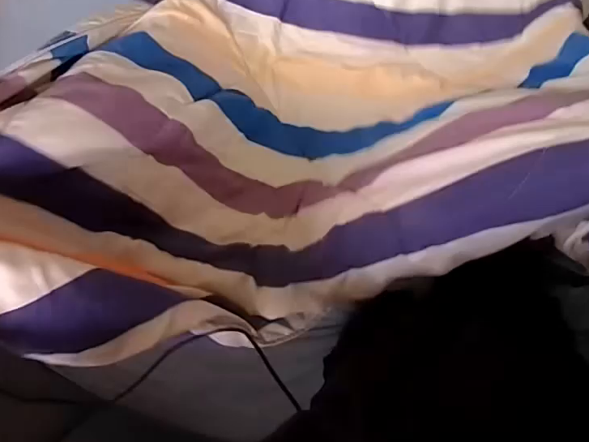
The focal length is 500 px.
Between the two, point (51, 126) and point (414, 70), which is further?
point (414, 70)

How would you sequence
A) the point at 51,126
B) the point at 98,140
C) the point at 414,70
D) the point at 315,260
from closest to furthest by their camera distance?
the point at 51,126, the point at 98,140, the point at 315,260, the point at 414,70

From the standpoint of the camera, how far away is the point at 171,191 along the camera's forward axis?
29.04 inches

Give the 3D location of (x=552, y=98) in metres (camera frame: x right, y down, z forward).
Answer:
(0.328, -0.150, 0.559)

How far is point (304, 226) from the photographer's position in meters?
0.779

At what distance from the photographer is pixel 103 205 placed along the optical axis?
25.64 inches

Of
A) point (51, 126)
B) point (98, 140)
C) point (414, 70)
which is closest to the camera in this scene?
point (51, 126)

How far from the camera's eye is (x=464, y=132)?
0.668 m

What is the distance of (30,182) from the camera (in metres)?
0.528

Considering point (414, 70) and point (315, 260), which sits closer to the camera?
point (315, 260)

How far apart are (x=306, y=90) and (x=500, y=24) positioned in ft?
1.360

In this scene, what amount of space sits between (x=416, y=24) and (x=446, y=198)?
1.786 feet

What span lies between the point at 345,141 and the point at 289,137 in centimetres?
11.4

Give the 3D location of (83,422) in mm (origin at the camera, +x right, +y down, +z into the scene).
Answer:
(-389, 381, 817)

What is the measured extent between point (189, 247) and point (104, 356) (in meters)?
0.275

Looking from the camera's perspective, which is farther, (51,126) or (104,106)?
(104,106)

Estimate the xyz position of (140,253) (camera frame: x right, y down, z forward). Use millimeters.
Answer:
(-221, 49, 694)

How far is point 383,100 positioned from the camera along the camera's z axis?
2.983ft

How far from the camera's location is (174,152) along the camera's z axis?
73.9cm

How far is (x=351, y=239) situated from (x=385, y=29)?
20.51 inches

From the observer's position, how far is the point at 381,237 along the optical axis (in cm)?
61.1

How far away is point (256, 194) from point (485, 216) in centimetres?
43.1

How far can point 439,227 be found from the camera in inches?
21.51
